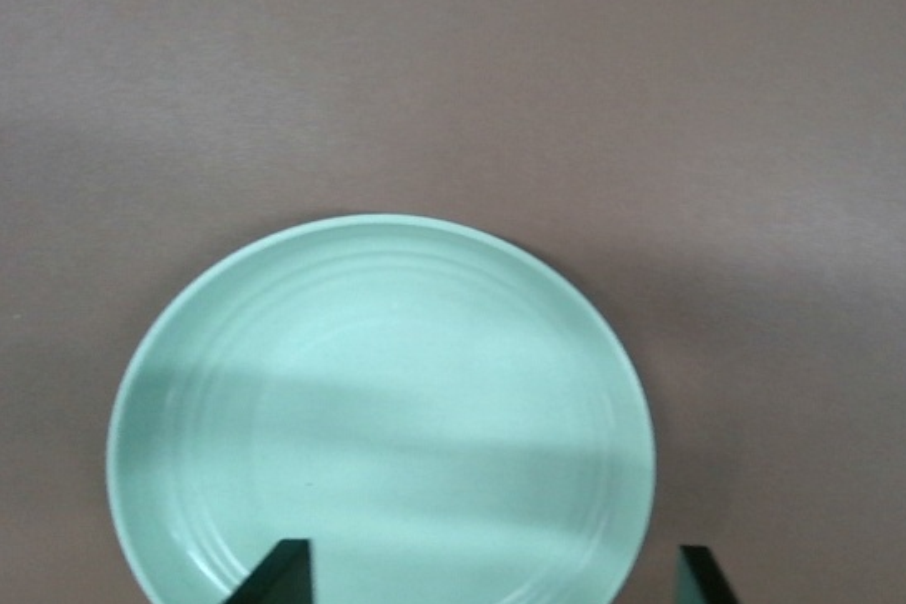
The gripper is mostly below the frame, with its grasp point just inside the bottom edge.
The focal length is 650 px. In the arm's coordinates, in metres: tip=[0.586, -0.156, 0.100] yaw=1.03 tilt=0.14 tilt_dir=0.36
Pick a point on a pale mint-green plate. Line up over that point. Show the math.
Pale mint-green plate: at (388, 390)
Where the gripper would land: (482, 450)
Error right in the picture ≈ -0.036 m
Error up in the picture ≈ 0.026 m
Picture right, in the arm's axes = (cos(yaw), sin(yaw)) = (cos(1.03), sin(1.03)) = (0.515, 0.857)
Picture up, in the arm's axes = (-sin(yaw), cos(yaw)) = (-0.857, 0.515)
Move = error right × picture right + error up × picture up = -0.036 × (0.515, 0.857) + 0.026 × (-0.857, 0.515) = (-0.041, -0.017) m
New position = tip + move = (0.586, -0.156) + (-0.041, -0.017) = (0.545, -0.173) m
Length of the move = √((-0.041)² + (-0.017)²) = 0.044 m
Lined up before the move (within 0.02 m)? 0.044 ≥ 0.02, so no
